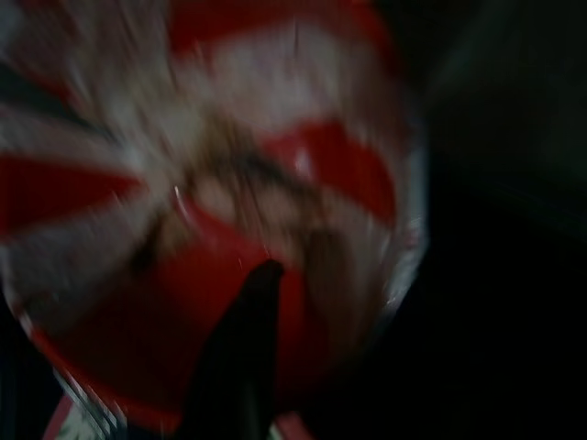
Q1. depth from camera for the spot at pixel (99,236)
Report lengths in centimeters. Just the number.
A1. 30.1

